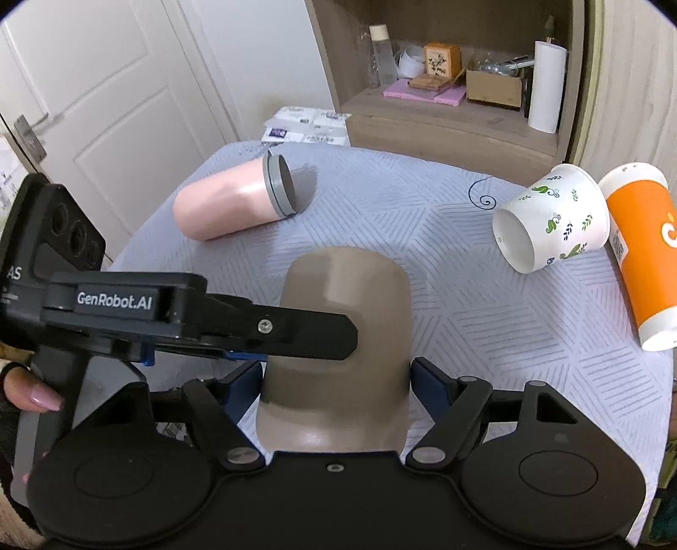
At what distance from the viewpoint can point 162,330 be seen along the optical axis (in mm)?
82

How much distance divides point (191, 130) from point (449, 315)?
1.41 metres

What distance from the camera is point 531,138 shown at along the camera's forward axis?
1.432 feet

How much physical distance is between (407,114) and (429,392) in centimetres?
60.0

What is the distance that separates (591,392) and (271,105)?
141.7cm

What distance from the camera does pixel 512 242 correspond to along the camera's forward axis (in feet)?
0.68

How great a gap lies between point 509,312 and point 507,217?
2.69 inches

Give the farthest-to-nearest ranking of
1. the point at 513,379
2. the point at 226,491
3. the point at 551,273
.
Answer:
1. the point at 551,273
2. the point at 513,379
3. the point at 226,491

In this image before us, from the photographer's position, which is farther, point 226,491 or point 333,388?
point 333,388

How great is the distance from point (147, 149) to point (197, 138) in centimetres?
25.6

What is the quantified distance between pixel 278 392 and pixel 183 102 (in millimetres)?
1421

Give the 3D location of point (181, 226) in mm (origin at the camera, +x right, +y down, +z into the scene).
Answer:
(-150, -67, 280)

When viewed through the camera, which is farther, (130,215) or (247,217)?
(130,215)

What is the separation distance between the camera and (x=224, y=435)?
6.3 cm

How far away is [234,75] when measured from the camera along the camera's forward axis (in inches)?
42.91

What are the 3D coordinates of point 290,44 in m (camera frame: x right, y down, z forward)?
(-0.156, -0.887, 0.853)

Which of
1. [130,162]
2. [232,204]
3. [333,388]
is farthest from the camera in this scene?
[130,162]

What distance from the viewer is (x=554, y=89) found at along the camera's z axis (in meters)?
0.36

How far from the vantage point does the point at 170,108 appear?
102.9 centimetres

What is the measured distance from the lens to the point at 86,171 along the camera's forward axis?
2.779 ft

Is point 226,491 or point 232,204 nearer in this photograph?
point 226,491

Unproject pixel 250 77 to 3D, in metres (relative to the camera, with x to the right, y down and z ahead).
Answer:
(-0.356, -0.915, 1.072)

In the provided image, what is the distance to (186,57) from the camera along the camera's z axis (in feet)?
3.10
